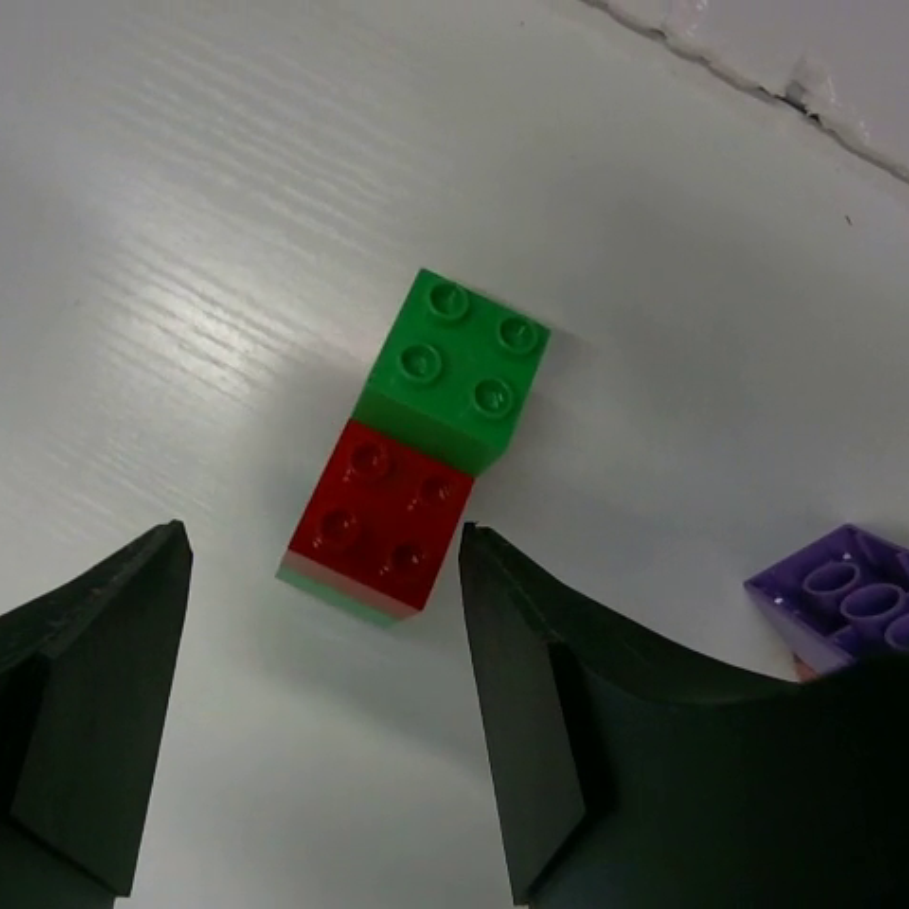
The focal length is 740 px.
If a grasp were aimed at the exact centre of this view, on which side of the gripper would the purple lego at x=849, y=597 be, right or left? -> Right.
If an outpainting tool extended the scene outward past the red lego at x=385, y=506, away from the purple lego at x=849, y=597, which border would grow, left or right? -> Left.
